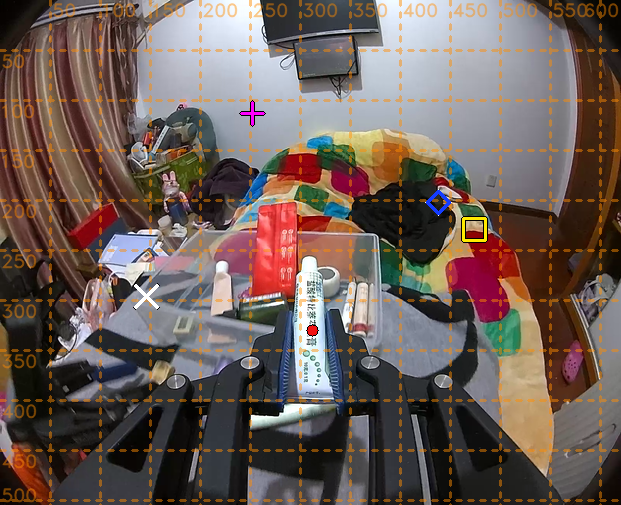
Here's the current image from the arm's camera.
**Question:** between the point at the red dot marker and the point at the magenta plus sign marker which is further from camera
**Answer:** The point at the magenta plus sign marker

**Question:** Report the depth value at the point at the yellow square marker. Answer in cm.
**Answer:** Approx. 53.9 centimeters

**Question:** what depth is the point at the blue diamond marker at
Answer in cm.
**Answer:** Approx. 62.2 centimeters

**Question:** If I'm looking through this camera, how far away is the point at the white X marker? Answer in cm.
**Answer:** Approx. 23.2 centimeters

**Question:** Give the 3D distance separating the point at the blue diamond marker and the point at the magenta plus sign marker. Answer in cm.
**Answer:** Approx. 149.0 centimeters

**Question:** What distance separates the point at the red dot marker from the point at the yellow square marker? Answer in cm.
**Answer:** Approx. 64.1 centimeters

